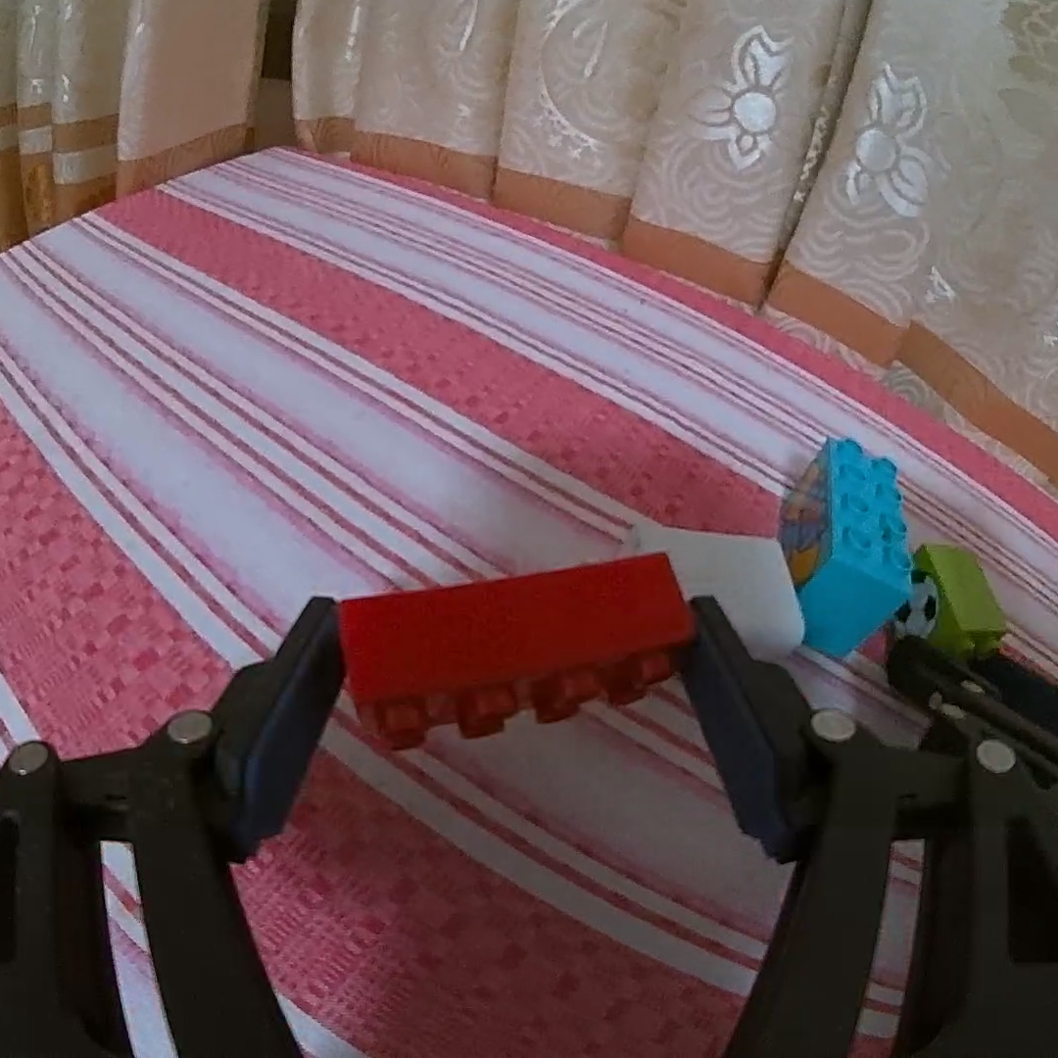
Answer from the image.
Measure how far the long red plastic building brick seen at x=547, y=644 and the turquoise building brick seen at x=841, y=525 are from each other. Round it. 11 cm
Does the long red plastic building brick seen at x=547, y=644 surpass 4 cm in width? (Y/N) N
